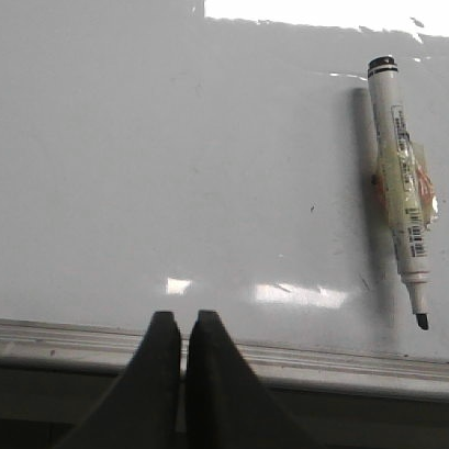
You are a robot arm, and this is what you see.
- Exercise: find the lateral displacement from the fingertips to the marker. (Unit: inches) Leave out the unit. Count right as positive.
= 4.1
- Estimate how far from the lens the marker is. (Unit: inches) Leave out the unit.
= 10.4
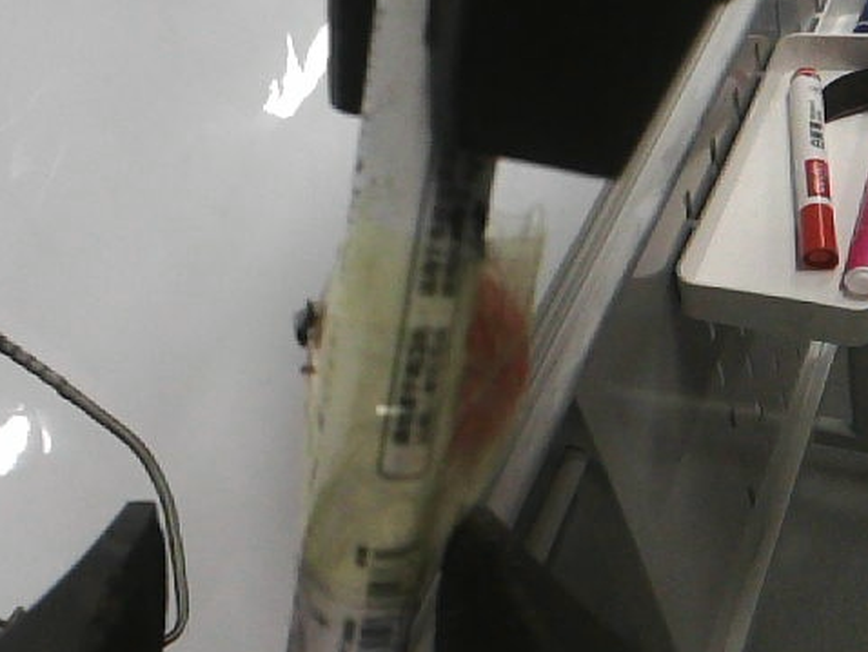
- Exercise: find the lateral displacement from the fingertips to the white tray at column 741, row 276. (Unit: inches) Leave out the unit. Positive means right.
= 8.4
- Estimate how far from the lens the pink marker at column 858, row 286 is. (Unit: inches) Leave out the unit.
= 15.9
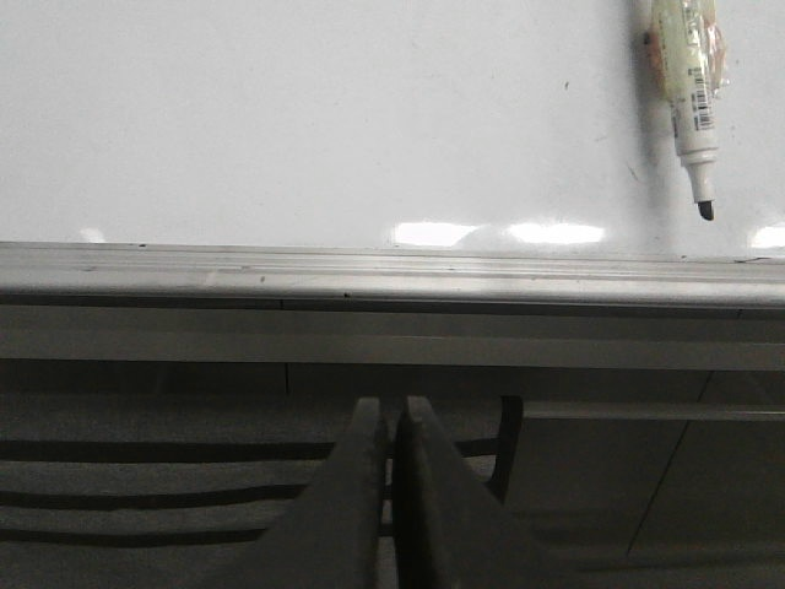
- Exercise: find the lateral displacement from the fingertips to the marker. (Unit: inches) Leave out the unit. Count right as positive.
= 4.3
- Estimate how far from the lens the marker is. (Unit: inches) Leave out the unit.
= 8.9
